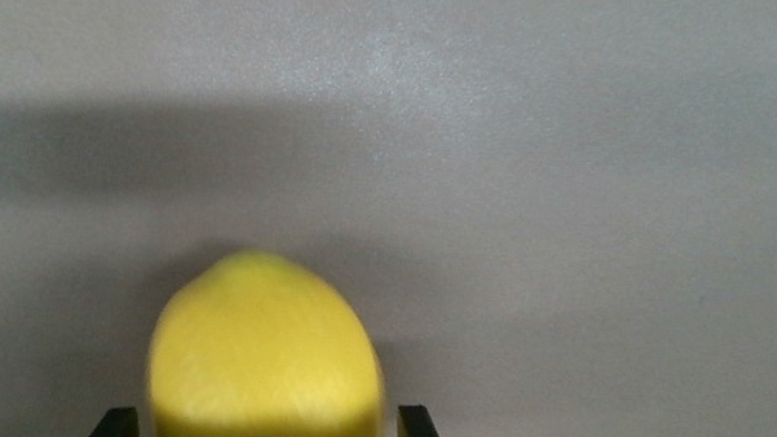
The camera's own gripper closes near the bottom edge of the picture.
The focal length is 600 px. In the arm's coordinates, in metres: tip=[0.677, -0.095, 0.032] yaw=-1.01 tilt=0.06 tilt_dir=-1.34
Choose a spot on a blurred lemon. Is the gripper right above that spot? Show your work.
Blurred lemon: pixel (264, 402)
Where the gripper would land: (268, 426)
Offset right in the picture ~ -0.001 m
Offset up in the picture ~ 0.019 m
Picture right, in the arm's axes = (cos(yaw), sin(yaw)) = (cos(-1.01), sin(-1.01)) = (0.532, -0.847)
Picture up, in the arm's axes = (-sin(yaw), cos(yaw)) = (0.847, 0.532)
Move = offset right * picture right + offset up * picture up = -0.001 * (0.532, -0.847) + 0.019 * (0.847, 0.532) = (0.016, 0.011) m
Goal = tip + move = (0.677, -0.095) + (0.016, 0.011) = (0.693, -0.084) m
Distance to move = sqrt(0.016**2 + 0.011**2) = 0.019 m
Lined up (within 0.02 m)? 0.019 < 0.02, so yes
